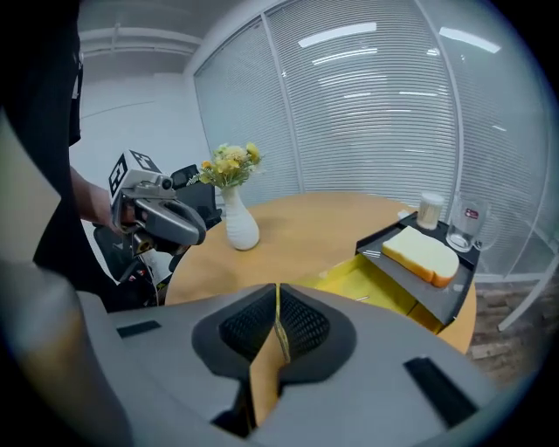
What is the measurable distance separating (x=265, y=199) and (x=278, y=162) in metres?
0.387

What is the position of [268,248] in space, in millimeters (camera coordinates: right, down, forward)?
(-38, 86, 414)

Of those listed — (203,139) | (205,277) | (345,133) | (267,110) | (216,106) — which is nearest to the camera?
(205,277)

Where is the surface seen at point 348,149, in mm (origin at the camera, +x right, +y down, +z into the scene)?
(433, -460, 728)

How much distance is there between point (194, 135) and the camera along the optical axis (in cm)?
120.3

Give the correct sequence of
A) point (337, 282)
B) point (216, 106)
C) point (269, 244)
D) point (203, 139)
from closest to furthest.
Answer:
1. point (337, 282)
2. point (269, 244)
3. point (216, 106)
4. point (203, 139)

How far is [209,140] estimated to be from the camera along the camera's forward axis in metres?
1.306

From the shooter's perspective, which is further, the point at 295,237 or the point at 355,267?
the point at 295,237

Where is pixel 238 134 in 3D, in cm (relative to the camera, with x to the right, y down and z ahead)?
(-39.0, -81.5, 108.0)

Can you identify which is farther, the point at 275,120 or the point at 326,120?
the point at 275,120

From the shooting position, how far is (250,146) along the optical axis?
1.180ft

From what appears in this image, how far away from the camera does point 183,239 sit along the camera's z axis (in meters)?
0.142

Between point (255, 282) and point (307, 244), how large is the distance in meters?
0.186

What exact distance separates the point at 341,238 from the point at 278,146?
0.887 m

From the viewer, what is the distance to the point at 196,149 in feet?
4.164

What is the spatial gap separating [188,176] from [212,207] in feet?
1.291

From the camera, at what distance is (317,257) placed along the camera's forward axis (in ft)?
1.098

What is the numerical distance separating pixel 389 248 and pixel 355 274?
0.298ft

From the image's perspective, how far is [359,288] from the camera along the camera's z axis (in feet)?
0.721

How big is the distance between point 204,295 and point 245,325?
0.971ft

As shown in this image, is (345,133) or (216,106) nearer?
(345,133)

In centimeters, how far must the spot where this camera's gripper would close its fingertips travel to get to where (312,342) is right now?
5.6

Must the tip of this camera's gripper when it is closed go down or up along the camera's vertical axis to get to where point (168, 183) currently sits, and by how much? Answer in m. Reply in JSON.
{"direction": "up", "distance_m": 0.117}

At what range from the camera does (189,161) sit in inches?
49.06

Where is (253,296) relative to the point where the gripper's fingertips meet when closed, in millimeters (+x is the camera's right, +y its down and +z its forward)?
(-11, -3, -27)

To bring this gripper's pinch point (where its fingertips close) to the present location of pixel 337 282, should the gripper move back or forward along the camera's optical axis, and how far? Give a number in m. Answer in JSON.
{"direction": "forward", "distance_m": 0.139}

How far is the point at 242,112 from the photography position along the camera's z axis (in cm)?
94.9
